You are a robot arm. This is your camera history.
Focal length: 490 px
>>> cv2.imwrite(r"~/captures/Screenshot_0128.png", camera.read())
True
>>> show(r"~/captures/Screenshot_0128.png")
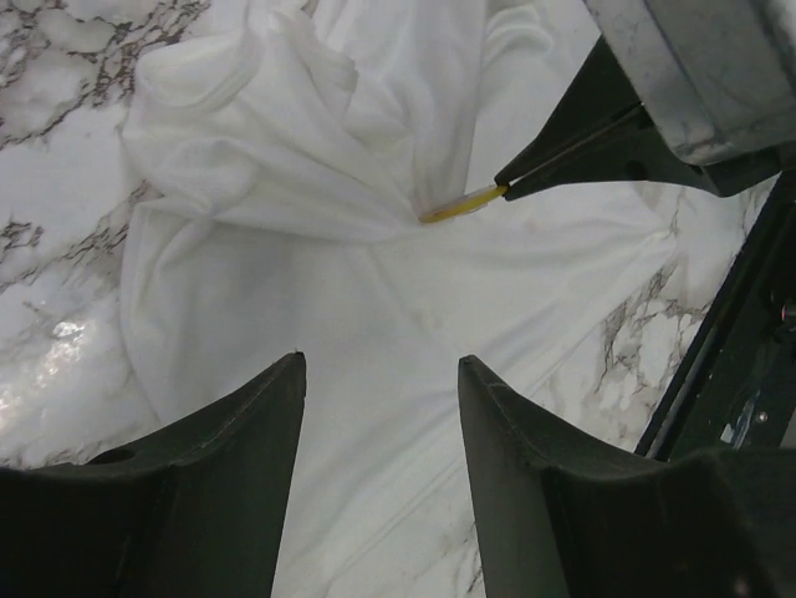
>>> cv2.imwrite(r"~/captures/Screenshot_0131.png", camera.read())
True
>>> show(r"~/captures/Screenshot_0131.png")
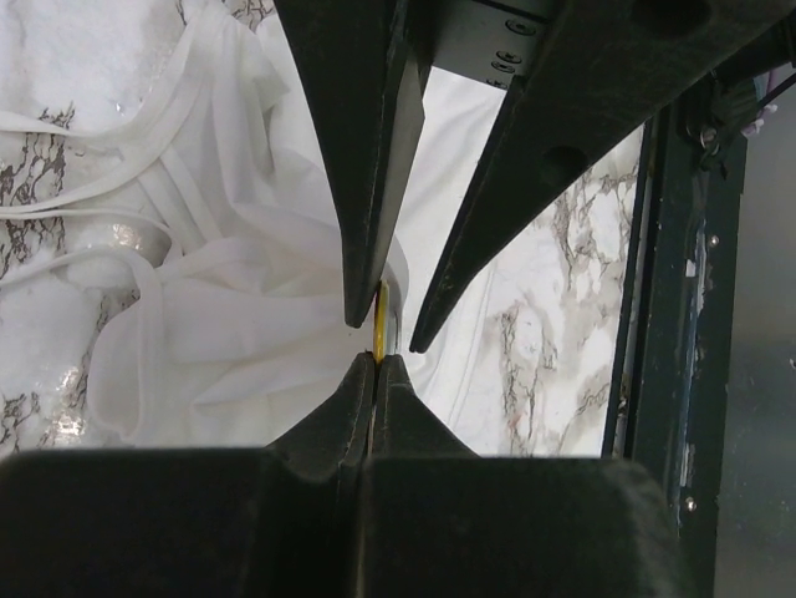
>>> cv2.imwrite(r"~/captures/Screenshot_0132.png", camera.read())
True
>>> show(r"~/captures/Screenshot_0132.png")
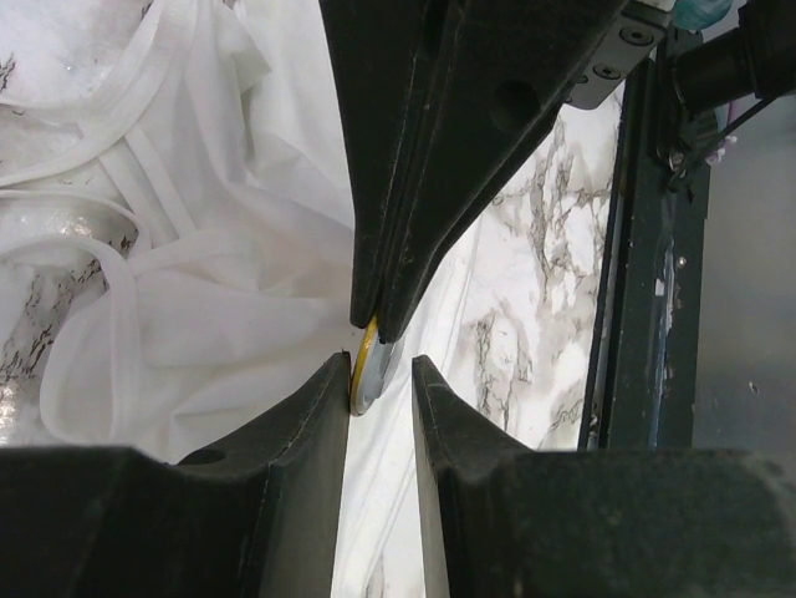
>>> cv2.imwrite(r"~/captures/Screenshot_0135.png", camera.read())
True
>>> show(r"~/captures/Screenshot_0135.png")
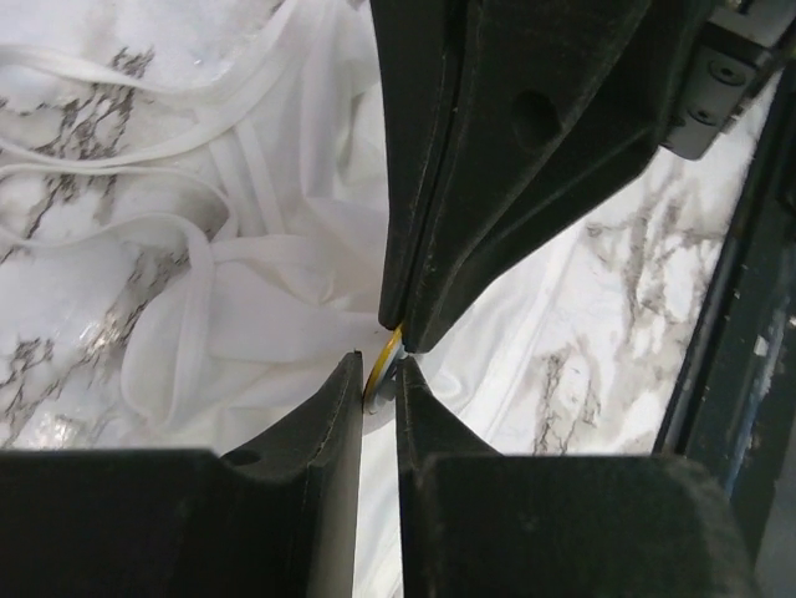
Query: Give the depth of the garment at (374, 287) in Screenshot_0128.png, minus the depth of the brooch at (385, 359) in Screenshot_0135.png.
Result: 0.120 m
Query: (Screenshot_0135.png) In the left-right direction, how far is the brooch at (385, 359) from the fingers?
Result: 0.002 m right
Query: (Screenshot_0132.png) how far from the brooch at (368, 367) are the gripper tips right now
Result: 0.015 m
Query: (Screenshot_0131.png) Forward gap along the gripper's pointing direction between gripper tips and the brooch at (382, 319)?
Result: 0.009 m
